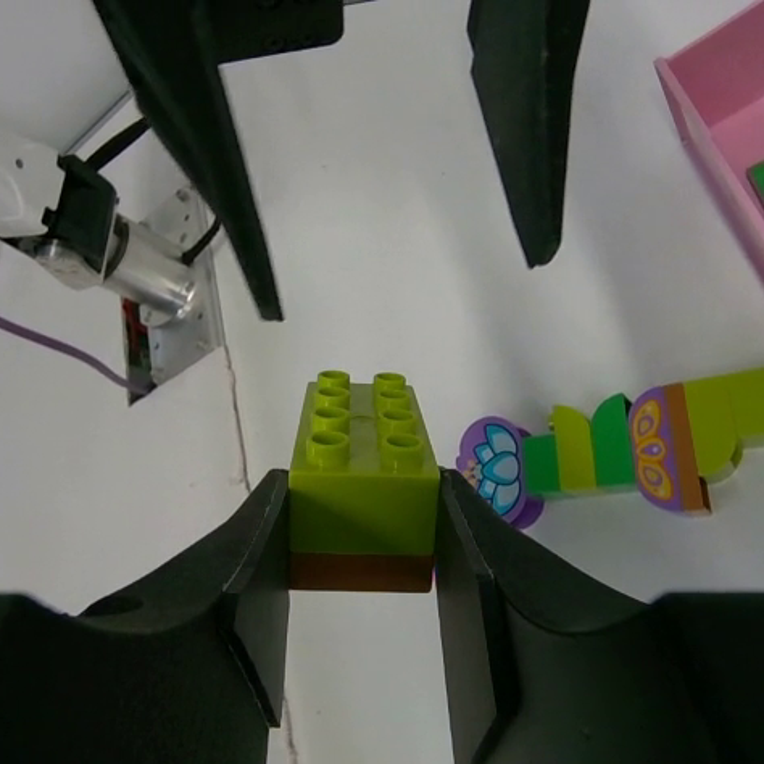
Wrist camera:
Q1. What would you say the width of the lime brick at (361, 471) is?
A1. 3.1 cm

